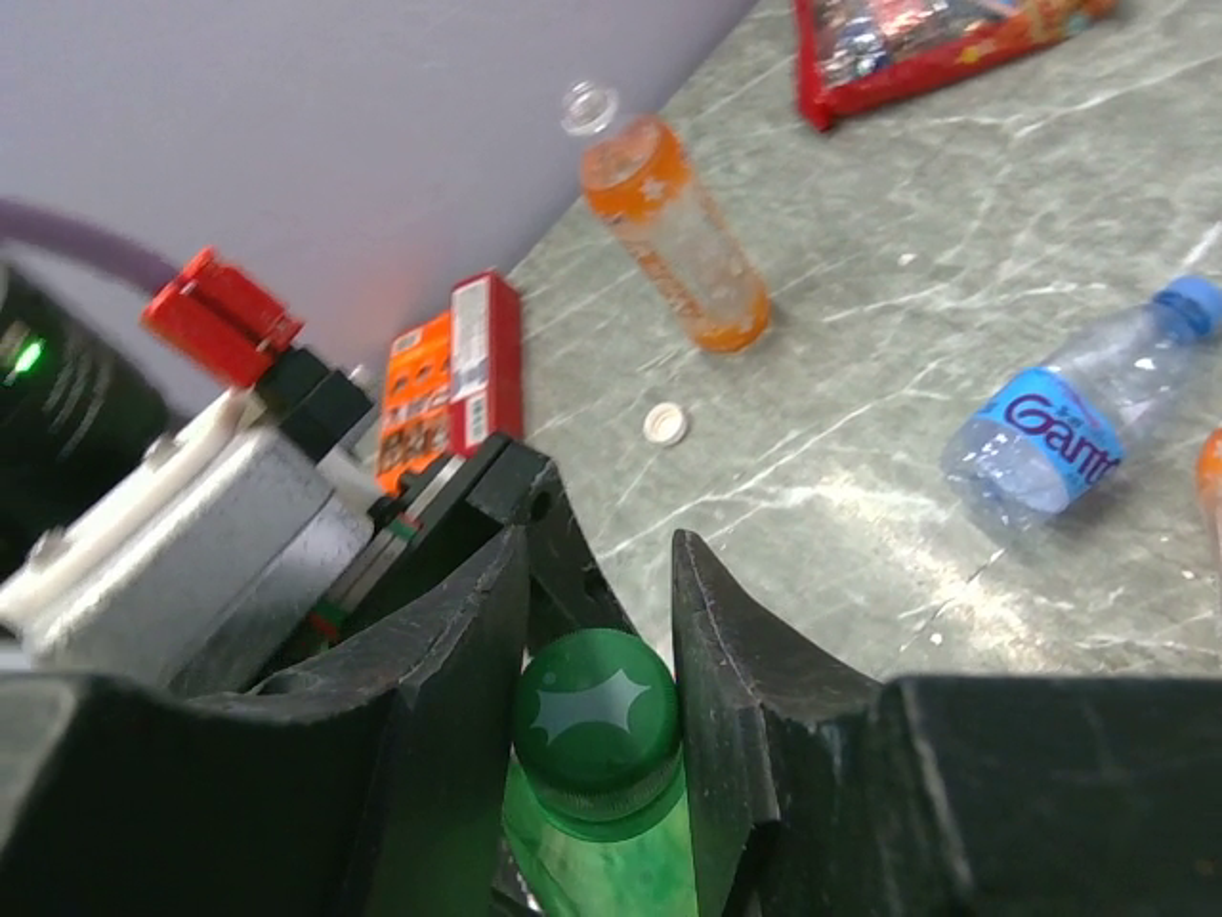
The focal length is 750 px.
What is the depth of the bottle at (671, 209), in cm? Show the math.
Actual size ~ 5.9 cm
Edges: (620, 240), (706, 189)
Size in pixels = sqrt((706 - 620)**2 + (240 - 189)**2) = 100 px
Depth = focal length * actual size / size in pixels = 750 * 5.9 / 100 = 44.2 cm
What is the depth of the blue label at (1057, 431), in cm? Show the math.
Actual size ~ 6.3 cm
Edges: (1007, 384), (1104, 475)
Size in pixels = sqrt((1104 - 1007)**2 + (475 - 384)**2) = 133 px
Depth = focal length * actual size / size in pixels = 750 * 6.3 / 133 = 35.5 cm
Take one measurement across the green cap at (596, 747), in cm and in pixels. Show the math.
Actual size ~ 3.6 cm
Edges: (590, 629), (602, 837)
Size in pixels = sqrt((602 - 590)**2 + (837 - 629)**2) = 208 px
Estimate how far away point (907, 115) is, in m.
0.562
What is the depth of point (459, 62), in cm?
63.0
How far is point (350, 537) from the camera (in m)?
0.116
